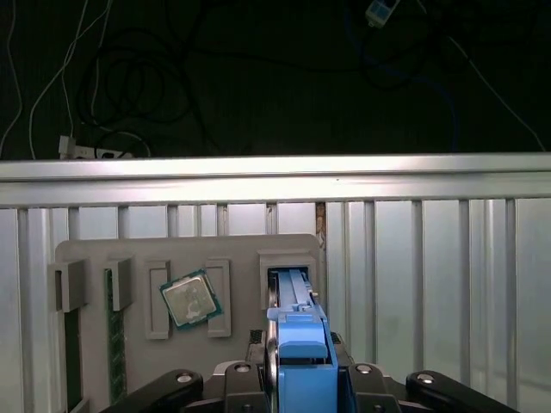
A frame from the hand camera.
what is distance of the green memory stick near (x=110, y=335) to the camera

24.8 cm

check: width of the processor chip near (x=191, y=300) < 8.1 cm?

Yep

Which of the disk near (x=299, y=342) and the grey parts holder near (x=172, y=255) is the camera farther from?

The grey parts holder

